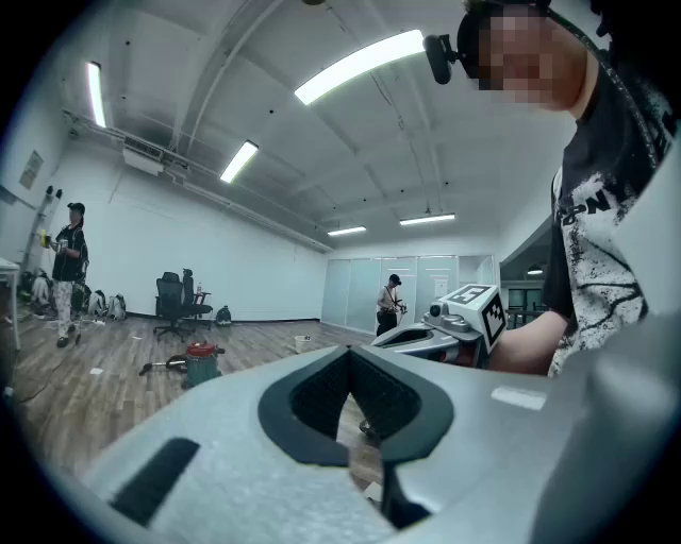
(1) For the surface at 342,196 and the surface at 348,143, whose distance to the camera is larger?
Options: the surface at 342,196 | the surface at 348,143
Solution: the surface at 342,196
(2) What depth would a depth sensor at the camera report for the surface at 438,146?
Options: 108 centimeters | 231 centimeters | 1048 centimeters | 492 centimeters
Solution: 231 centimeters
(3) How far is the surface at 424,130 to the surface at 342,196?
Options: 267 centimeters | 66 centimeters | 133 centimeters | 537 centimeters
Solution: 267 centimeters
(4) Is the surface at 458,151 at a shallower depth than the surface at 343,200?
Options: Yes | No
Solution: Yes
